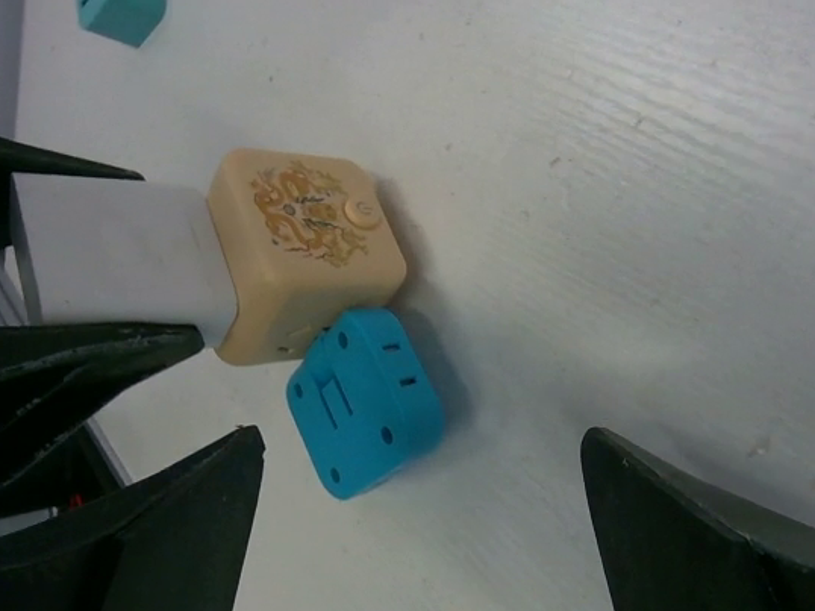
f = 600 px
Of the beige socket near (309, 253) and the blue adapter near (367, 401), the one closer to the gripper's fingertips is the blue adapter.
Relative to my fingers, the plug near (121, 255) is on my left.
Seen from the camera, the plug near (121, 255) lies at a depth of 17.5 centimetres.
